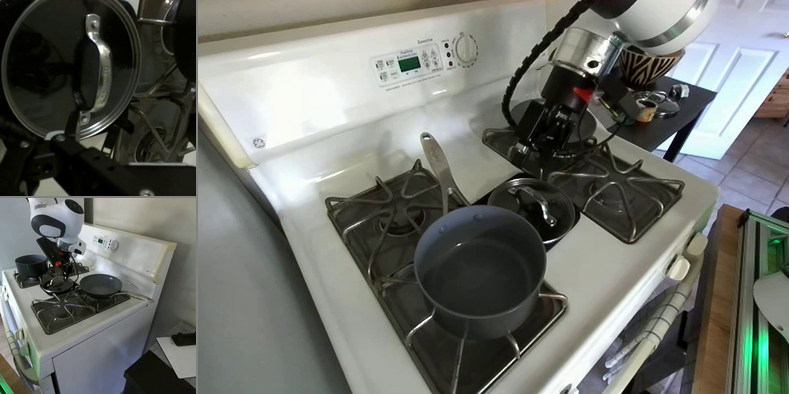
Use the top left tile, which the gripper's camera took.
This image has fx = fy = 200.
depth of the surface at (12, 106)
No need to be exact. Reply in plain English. The surface at (12, 106) sits 194mm from the camera.
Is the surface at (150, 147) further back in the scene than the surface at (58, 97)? Yes.
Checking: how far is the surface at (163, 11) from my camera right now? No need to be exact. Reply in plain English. Along the camera's viewing axis, the surface at (163, 11) is 274mm out.
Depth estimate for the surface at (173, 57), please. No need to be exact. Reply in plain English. The surface at (173, 57) has a depth from the camera of 318mm.
